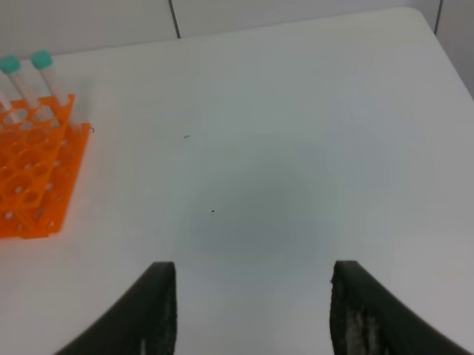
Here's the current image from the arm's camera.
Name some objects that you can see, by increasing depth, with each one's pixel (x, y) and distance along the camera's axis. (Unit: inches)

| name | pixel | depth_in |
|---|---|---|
| orange test tube rack | [41, 154] | 18.7 |
| test tube with green cap | [42, 60] | 18.9 |
| test tube with green cap | [15, 66] | 19.1 |

